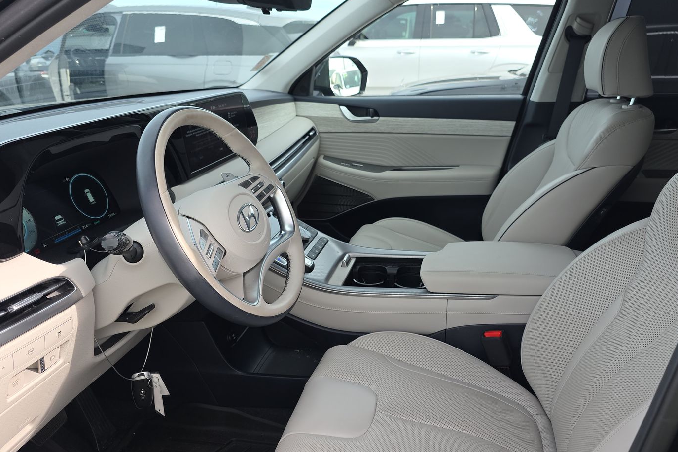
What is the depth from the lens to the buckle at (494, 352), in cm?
110.8
